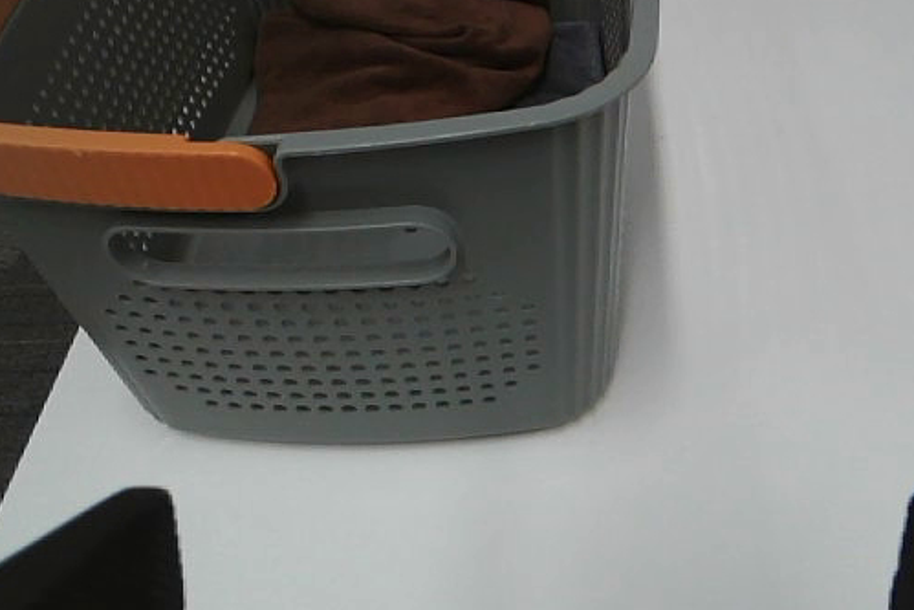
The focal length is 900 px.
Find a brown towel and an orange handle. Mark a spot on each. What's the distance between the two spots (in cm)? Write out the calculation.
Brown towel: at (398, 33), depth ≈ 51.8 cm
Orange handle: at (116, 162), depth ≈ 26.1 cm
Difference across the image ≈ 12.3 cm
Depth difference = 51.8 - 26.1 = 25.7 cm
Straight-line distance = √(difference across the image² + depth difference²) = √(12.3² + 25.7²) = 28.5 cm
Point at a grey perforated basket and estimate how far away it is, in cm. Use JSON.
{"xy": [361, 297], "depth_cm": 32.1}
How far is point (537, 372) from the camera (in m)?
0.37
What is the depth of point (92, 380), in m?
0.45
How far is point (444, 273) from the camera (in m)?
0.31
